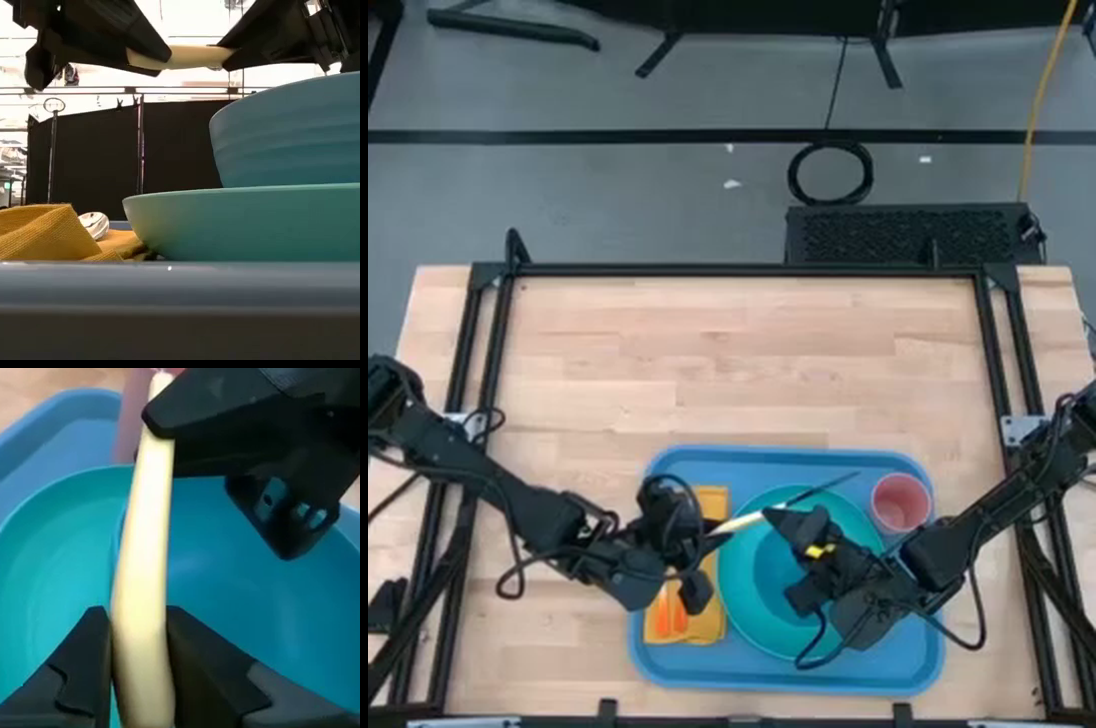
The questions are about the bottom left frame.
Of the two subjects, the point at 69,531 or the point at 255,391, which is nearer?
the point at 255,391

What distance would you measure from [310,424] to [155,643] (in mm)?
92

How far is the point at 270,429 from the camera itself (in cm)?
14.0

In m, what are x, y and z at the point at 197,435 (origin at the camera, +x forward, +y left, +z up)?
(0.125, -0.004, 0.032)

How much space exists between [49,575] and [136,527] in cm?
17.3

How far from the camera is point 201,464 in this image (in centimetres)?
14.1

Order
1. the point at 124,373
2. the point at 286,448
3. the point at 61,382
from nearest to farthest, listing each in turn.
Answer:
the point at 286,448 → the point at 61,382 → the point at 124,373

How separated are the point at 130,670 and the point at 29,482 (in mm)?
269

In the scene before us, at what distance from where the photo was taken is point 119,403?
40.7cm

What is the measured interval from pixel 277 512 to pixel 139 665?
4.50 inches

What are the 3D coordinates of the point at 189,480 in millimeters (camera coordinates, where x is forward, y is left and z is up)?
(253, -4, 38)

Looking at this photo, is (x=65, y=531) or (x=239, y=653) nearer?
(x=239, y=653)

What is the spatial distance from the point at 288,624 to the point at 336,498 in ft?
0.374

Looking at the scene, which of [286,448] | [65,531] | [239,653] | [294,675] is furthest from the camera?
[65,531]

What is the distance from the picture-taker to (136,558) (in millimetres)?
102

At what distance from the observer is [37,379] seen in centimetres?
42.4

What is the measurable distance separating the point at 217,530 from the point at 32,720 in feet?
0.790

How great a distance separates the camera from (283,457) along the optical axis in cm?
15.3

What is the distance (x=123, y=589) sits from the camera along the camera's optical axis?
0.098 meters

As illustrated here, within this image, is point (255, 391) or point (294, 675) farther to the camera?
point (294, 675)

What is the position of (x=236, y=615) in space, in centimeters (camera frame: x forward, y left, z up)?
(27.9, -3.3, -4.1)

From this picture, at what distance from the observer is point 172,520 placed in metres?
0.262

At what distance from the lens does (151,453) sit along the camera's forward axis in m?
0.121
